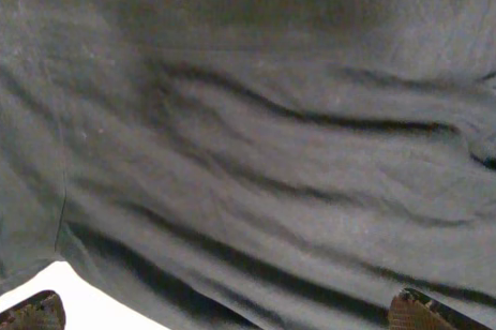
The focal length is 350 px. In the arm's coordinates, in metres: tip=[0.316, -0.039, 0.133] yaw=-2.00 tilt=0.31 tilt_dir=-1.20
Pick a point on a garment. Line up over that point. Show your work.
Garment: pixel (251, 148)
Going straight down, the gripper lands at: (180, 185)
Gap right in the picture ≈ 0.047 m
Gap up in the picture ≈ 0.024 m
Picture right, in the arm's axes = (cos(yaw), sin(yaw)) = (cos(-2.00), sin(-2.00)) = (-0.416, -0.909)
Picture up, in the arm's axes = (-sin(yaw), cos(yaw)) = (0.909, -0.416)
Move = gap right × picture right + gap up × picture up = 0.047 × (-0.416, -0.909) + 0.024 × (0.909, -0.416) = (0.002, -0.053) m
Target = tip + move = (0.316, -0.039) + (0.002, -0.053) = (0.318, -0.092) m
Length of the move = √(0.002² + (-0.053)²) = 0.053 m
Lined up before moving (within 0.02 m)? 0.053 ≥ 0.02, so no
